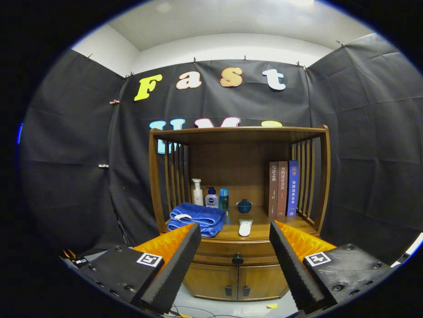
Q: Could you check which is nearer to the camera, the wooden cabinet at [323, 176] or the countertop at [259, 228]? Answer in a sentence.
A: The nearer one is the wooden cabinet.
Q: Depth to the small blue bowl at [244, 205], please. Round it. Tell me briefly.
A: Around 62 centimeters.
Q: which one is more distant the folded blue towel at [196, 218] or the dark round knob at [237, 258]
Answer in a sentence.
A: The folded blue towel is the more distant one.
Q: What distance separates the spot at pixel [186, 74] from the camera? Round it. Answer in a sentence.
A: It's roughly 123 centimeters from the lens.
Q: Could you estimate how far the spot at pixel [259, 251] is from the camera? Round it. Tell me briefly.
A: Around 37 centimeters.
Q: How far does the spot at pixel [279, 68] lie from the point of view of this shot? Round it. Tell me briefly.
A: About 110 centimeters from the camera.
